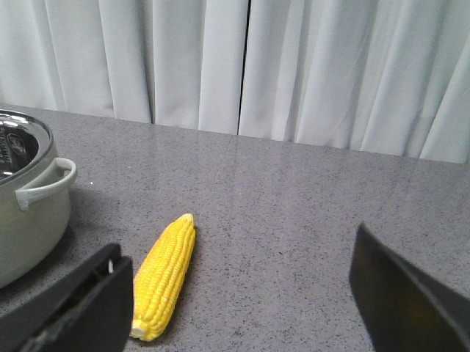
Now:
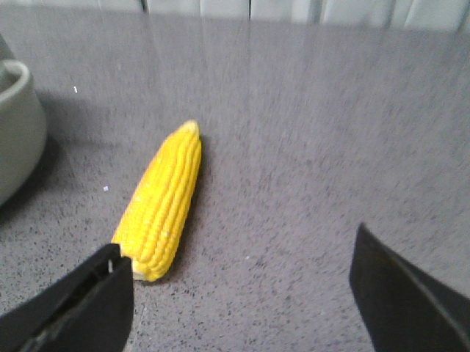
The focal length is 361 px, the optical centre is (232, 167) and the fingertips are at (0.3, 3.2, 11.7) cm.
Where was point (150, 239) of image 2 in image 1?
[153, 301]
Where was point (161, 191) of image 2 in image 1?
[163, 265]
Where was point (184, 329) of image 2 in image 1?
out of view
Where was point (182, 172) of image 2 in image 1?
[180, 252]
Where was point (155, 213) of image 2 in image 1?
[158, 281]
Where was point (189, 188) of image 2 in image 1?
[185, 265]
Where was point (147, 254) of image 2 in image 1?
[150, 314]
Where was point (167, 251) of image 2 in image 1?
[165, 313]
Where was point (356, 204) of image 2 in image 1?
[317, 289]
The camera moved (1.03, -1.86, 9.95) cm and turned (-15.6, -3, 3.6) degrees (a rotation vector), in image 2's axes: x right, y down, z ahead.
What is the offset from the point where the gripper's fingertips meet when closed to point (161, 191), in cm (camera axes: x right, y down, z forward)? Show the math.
Same point in image 1: (163, 265)
Lens distortion: small
Without the rotation = (163, 265) rotated by (15.6, 3, -3.6) degrees = (188, 167)
Parallax in x = 188 - 161 = 27 px
Pixels from centre = 188 - 232 = -44 px
Depth = (focal length * move right - pixels from centre * move ahead) / parallax = (361 * 1.03 - (-44) * 9.95) / 27 = (371.83 - (-437.8)) / 27 = 809.63 / 27 = 30.0 cm
Right of the camera = (x - centre x) * depth / focal length = (161 - 232) * 30.0 / 361 = -5.9 cm
Down from the camera = (y - centre y) * depth / focal length = (191 - 167) * 30.0 / 361 = 2.0 cm
From the fingertips = (right, down, depth) - fingertips = (-5.9, 2.0, 30.0) - (0.3, 3.2, 11.7) = (-6.2, -1.2, 18.3) cm
Between the fingers? no
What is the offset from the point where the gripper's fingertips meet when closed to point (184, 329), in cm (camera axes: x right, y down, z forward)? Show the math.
Same point in image 1: out of view, so can't triangulate
Estimated depth ≈ 27.3 cm
Right of the camera = (x - centre x) * depth / focal length = (184 - 232) * 27.3 / 361 = -3.6 cm
Down from the camera = (y - centre y) * depth / focal length = (329 - 167) * 27.3 / 361 = 12.3 cm
From the fingertips = (right, down, depth) - fingertips = (-3.6, 12.3, 27.3) - (0.3, 3.2, 11.7) = (-3.9, 9.1, 15.6) cm
Between the fingers? no
